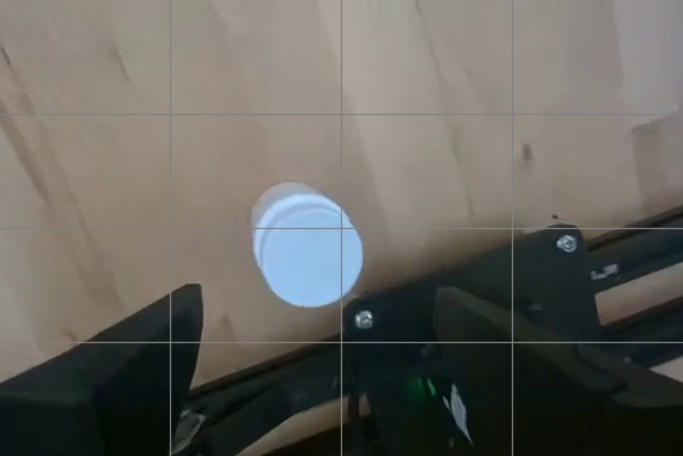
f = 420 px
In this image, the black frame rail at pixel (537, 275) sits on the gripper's right.
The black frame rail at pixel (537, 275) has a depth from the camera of 8.0 in.
